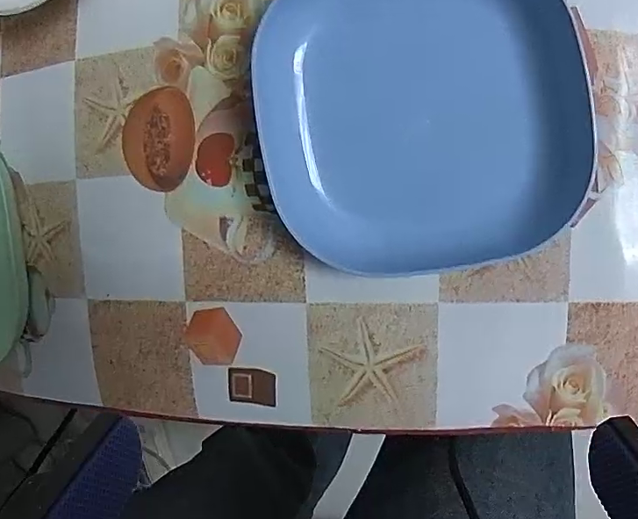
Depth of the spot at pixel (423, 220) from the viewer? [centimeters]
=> 24.4 centimeters.
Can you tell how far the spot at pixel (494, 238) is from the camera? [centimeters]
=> 23.6 centimeters.
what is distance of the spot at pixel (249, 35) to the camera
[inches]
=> 9.8 inches.
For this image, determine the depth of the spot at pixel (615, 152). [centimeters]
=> 22.6 centimeters.
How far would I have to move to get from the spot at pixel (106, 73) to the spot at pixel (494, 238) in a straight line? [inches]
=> 8.6 inches.
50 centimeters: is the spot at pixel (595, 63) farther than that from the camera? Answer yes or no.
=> No.
